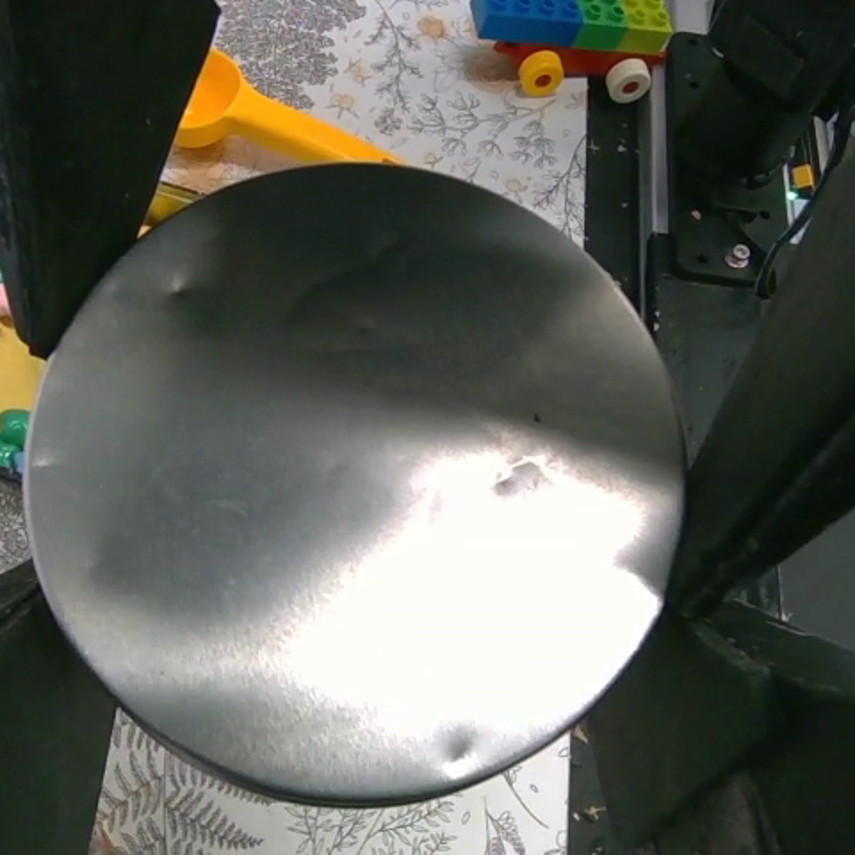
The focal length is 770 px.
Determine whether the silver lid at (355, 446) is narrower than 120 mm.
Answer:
Yes
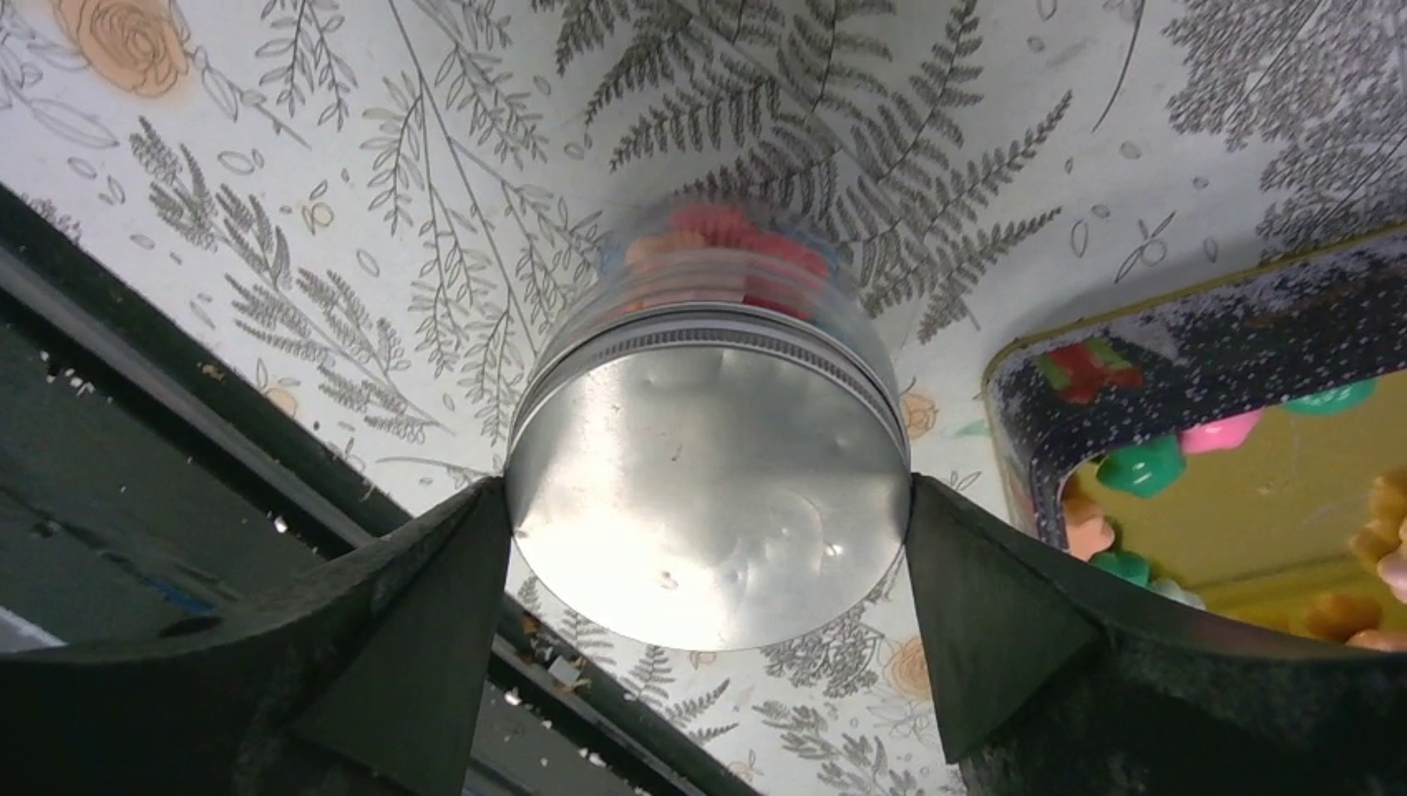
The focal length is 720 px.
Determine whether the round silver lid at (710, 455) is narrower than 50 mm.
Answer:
No
